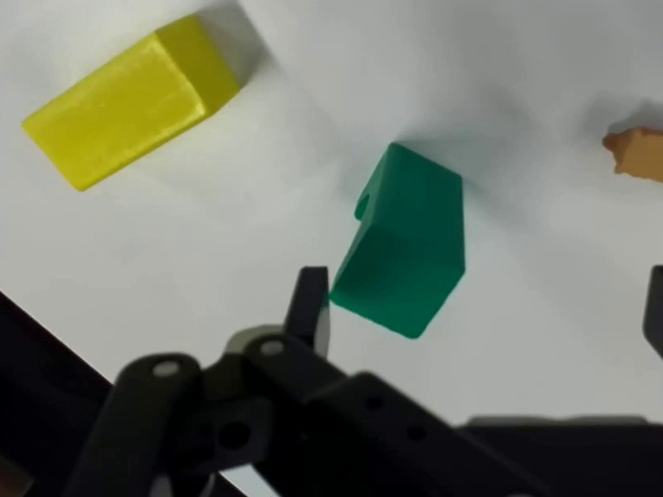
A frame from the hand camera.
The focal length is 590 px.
If you flipped this picture across its horizontal axis, on which side of the yellow block at 163,86 would the green block at 401,272 be: right or left?
right
A speaker who always confuses left and right asks for 'the left one' of the green block at 401,272 and the yellow block at 163,86 in this picture. Which do they actually want, the green block at 401,272 or the yellow block at 163,86?
the green block
